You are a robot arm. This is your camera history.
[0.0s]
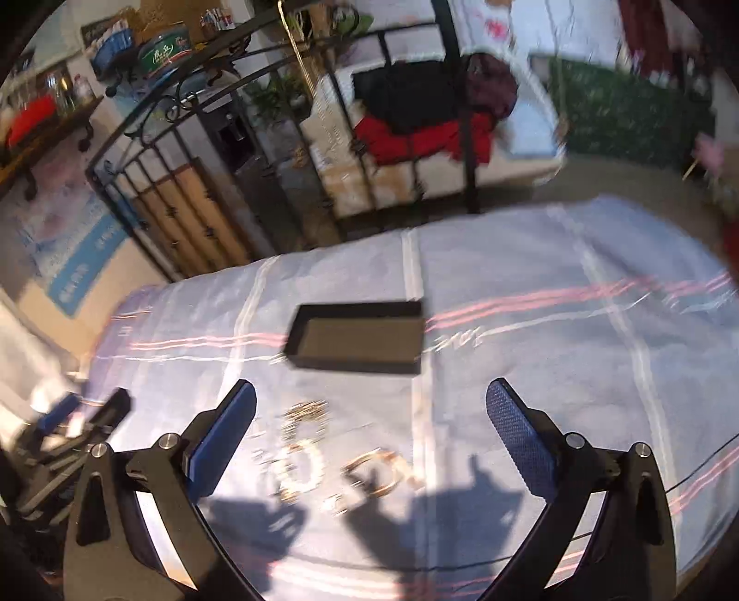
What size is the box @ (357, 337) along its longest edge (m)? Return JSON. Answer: {"value_m": 0.203}
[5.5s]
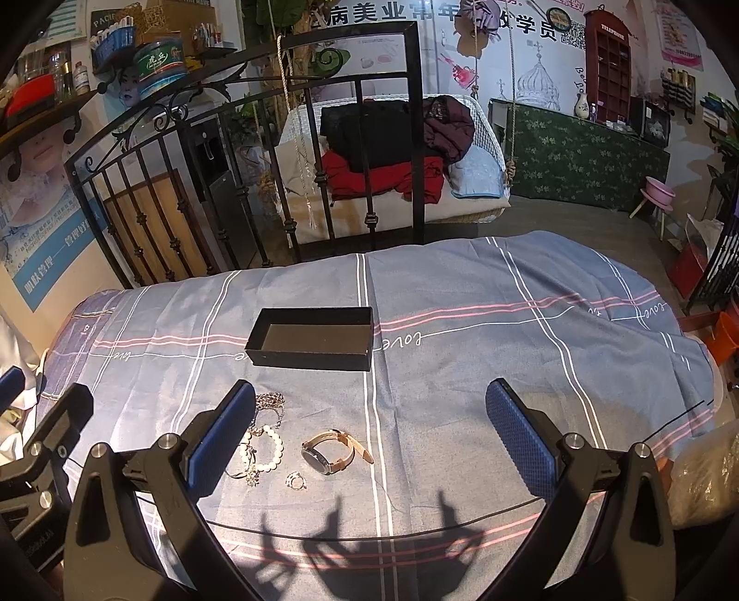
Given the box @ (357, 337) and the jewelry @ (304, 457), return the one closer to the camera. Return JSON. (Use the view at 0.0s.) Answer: {"value": "jewelry"}
